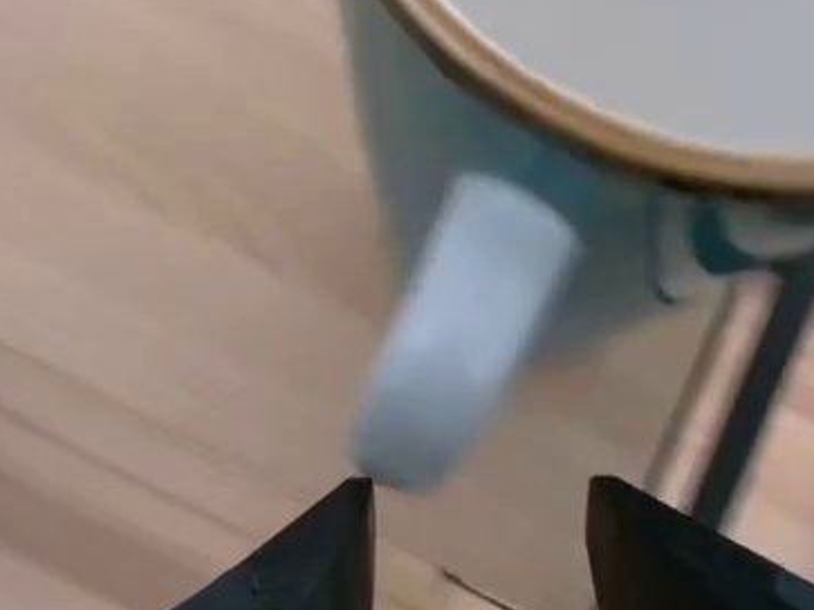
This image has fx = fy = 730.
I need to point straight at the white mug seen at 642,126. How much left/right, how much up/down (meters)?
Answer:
0.012 to the right; 0.054 up
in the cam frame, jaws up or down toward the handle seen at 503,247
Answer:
up
